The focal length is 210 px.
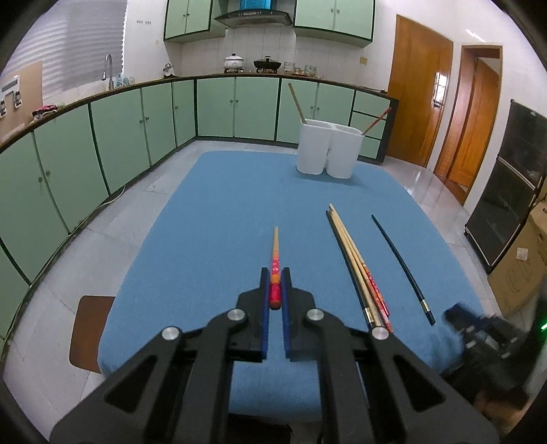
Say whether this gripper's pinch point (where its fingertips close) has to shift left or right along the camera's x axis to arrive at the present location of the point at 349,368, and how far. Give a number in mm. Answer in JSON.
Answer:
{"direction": "right", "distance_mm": 22}

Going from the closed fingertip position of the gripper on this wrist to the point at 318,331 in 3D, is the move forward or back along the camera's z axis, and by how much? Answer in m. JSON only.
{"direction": "back", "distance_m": 0.063}

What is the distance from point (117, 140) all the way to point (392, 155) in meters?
3.034

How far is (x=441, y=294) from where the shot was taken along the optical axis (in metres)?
0.241

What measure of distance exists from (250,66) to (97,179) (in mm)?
2132

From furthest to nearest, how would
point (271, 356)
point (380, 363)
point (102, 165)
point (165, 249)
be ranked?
point (102, 165) > point (165, 249) > point (271, 356) > point (380, 363)

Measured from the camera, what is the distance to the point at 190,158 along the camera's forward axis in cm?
177.8

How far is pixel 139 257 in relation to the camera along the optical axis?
259mm

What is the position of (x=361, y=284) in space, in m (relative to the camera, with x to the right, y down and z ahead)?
(0.114, 0.079, 0.253)

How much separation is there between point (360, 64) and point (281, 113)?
1218mm

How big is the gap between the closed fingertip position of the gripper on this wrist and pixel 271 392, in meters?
0.125

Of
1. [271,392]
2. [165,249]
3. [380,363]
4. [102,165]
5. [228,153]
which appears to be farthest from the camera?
[102,165]

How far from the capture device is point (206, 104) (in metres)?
1.951

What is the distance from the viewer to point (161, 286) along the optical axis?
0.229 m

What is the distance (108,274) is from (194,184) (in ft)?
2.542

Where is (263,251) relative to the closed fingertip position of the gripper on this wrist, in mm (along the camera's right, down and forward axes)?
(-16, 3, 162)

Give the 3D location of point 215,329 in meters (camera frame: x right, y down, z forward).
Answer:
(-0.021, 0.037, 0.065)

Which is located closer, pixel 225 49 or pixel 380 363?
pixel 380 363

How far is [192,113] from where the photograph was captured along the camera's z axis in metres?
1.968

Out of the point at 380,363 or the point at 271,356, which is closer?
the point at 380,363

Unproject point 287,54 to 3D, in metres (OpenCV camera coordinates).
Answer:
(0.147, -2.010, 1.885)

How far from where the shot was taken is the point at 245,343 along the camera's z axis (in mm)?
63

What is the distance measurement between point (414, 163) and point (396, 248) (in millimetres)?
2868

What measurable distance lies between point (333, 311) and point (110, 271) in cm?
102.7

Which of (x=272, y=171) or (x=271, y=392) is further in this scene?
(x=272, y=171)

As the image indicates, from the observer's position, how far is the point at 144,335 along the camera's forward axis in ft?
0.575

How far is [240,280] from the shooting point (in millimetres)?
251
